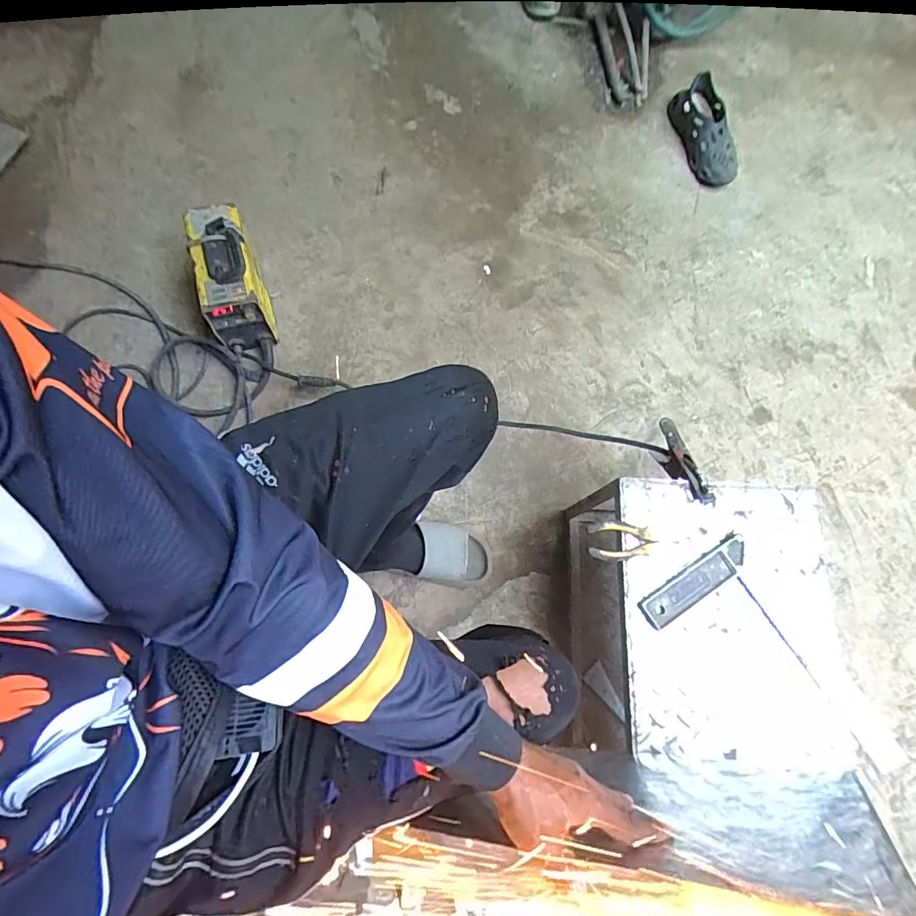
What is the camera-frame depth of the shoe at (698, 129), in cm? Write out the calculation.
Edges: (686, 88), (728, 185)
True size parallel to the image plane ≈ 27.3 cm
Size in pixels = √((728 − 686)² + (185 − 88)²) = 106 px
Focal length ≈ 490 px
Depth = focal length × true size / size in pixels = 490 × 27.3 / 106 = 126.2 cm
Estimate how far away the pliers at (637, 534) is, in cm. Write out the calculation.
Edges: (589, 546), (671, 545)
True size parallel to the image plane ≈ 11.5 cm
Size in pixels = √((671 − 589)² + (546 − 545)²) = 82 px
Depth = focal length × true size / size in pixels = 490 × 11.5 / 82 = 68.7 cm
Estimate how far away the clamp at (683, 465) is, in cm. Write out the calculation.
Edges: (661, 418), (708, 503)
True size parallel to the image plane ≈ 15.3 cm
Size in pixels = √((708 − 661)² + (503 − 418)²) = 97 px
Depth = focal length × true size / size in pixels = 490 × 15.3 / 97 = 77.3 cm
